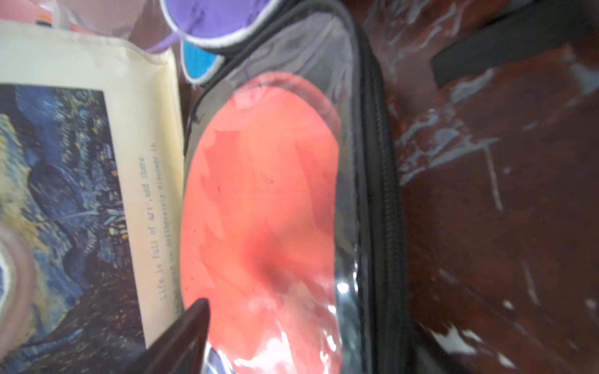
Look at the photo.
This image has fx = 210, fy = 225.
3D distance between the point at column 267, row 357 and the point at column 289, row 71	13 centimetres
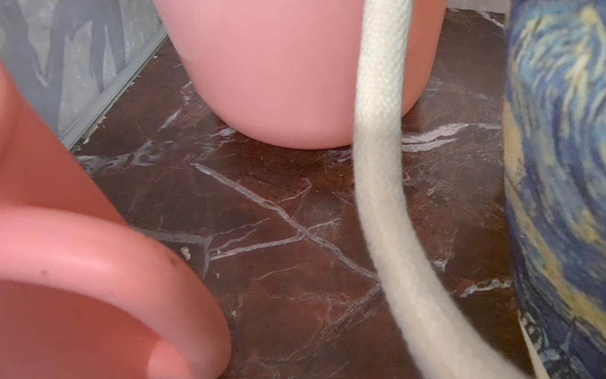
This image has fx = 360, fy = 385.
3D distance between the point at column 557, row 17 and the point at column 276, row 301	16 centimetres
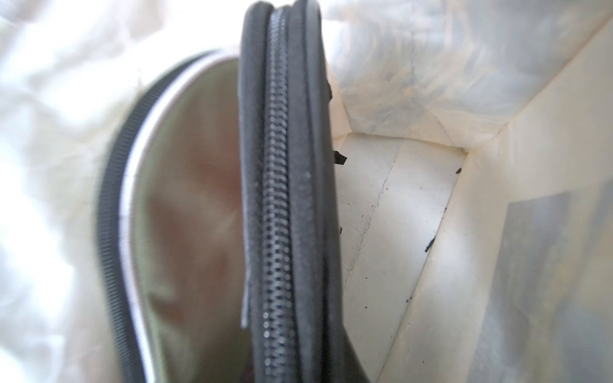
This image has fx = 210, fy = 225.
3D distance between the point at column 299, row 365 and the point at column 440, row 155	25 centimetres
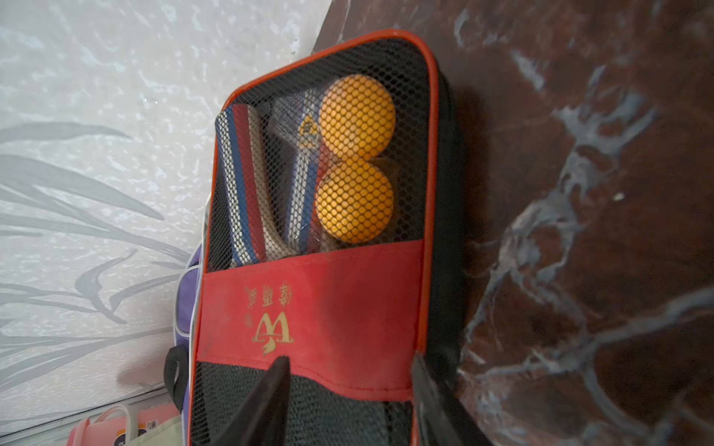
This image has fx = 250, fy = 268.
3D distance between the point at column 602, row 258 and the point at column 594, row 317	2 centimetres
